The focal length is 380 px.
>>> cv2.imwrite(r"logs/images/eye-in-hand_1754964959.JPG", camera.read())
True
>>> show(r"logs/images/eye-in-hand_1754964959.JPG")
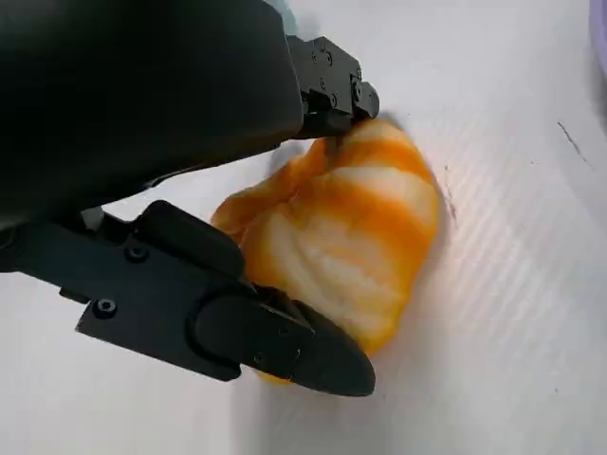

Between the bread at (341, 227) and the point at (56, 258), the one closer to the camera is the point at (56, 258).
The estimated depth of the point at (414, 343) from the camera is 13.3cm.
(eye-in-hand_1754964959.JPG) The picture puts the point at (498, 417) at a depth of 10.8cm.
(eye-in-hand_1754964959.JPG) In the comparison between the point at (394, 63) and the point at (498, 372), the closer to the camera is the point at (498, 372).
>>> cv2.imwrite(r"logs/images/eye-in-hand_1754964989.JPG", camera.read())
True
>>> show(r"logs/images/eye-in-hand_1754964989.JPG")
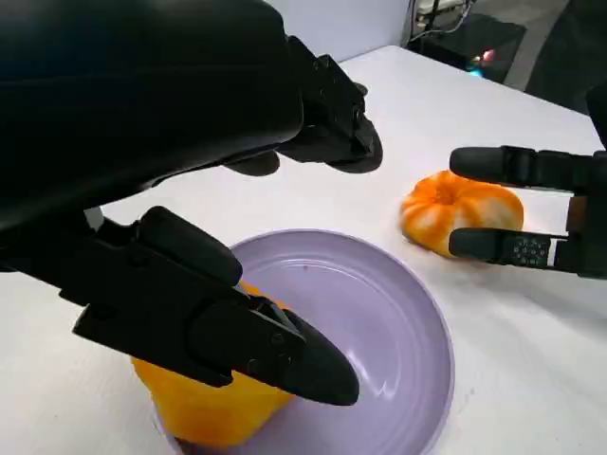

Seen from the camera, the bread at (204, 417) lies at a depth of 19.3cm.
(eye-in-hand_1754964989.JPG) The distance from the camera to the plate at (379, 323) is 29.1cm.
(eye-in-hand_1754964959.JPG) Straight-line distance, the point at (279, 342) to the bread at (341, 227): 4.5cm.
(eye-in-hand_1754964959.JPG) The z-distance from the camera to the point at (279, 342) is 9.4cm.
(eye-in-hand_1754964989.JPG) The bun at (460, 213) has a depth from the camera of 32.7cm.
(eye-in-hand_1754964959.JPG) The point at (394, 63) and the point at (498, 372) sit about 17.2cm from each other.
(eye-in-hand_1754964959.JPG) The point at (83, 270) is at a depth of 7.5cm.
